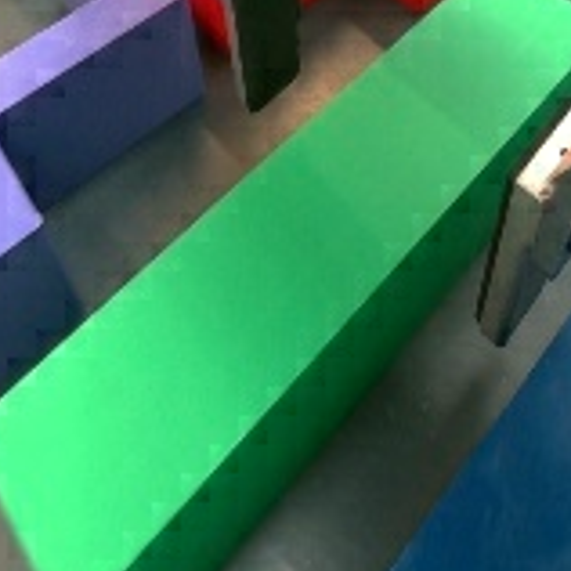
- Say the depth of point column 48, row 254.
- 14.5cm
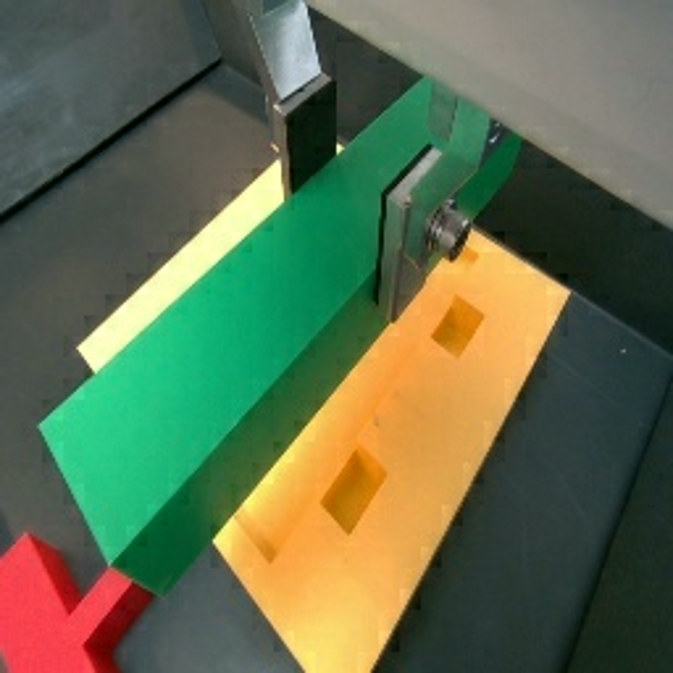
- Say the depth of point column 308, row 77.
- 13.0cm
